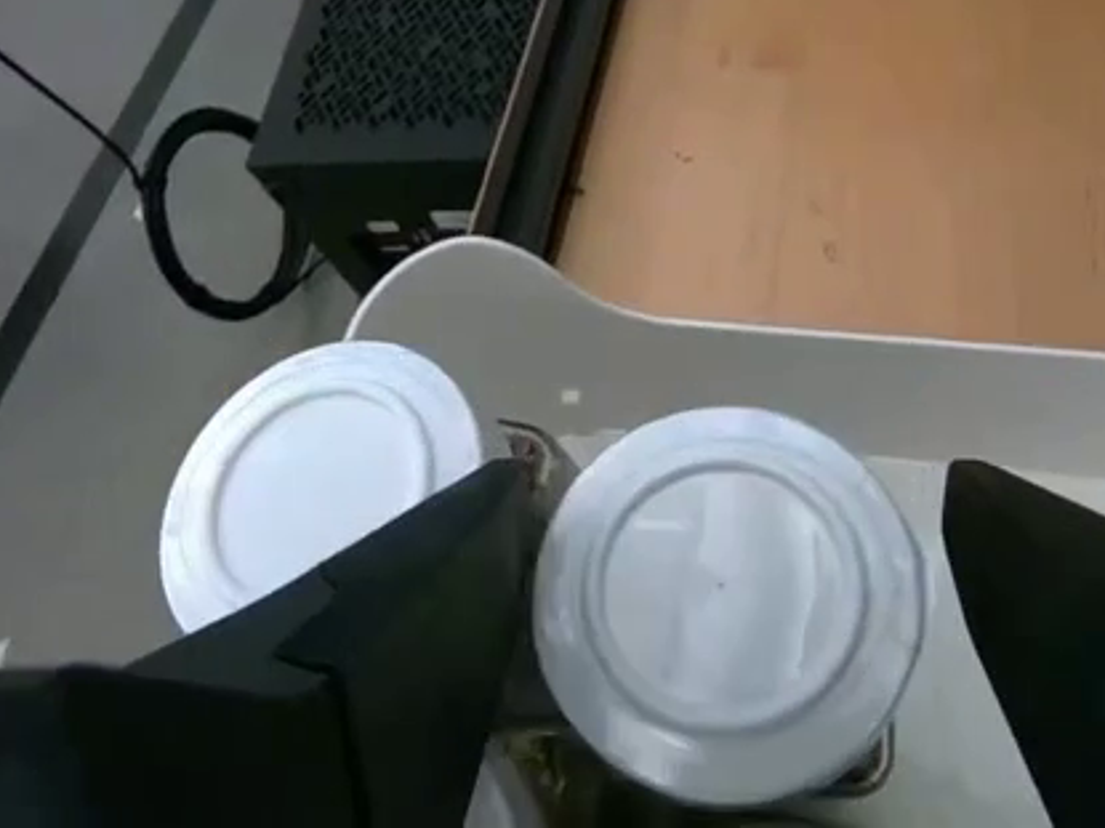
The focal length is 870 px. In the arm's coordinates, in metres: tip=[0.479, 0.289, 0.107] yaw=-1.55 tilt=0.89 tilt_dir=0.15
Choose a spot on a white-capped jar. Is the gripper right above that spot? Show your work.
White-capped jar: pixel (728, 568)
Spot straight below the gripper: (741, 507)
Gap right in the image ≈ 0.000 m
Gap up in the image ≈ -0.013 m
Image right, in the arm's axes = (cos(yaw), sin(yaw)) = (cos(-1.55), sin(-1.55)) = (0.021, -1.000)
Image up, in the arm's axes = (-sin(yaw), cos(yaw)) = (1.000, 0.021)
Move = gap right · image right + gap up · image up = 0.000 · (0.021, -1.000) + (-0.013) · (1.000, 0.021) = (-0.013, 0.000) m
Goal = tip + move = (0.479, 0.289) + (-0.013, 0.000) = (0.466, 0.289) m
Distance to move = √((-0.013)² + 0.000²) = 0.013 m
Lined up (within 0.02 m)? 0.013 < 0.02, so yes
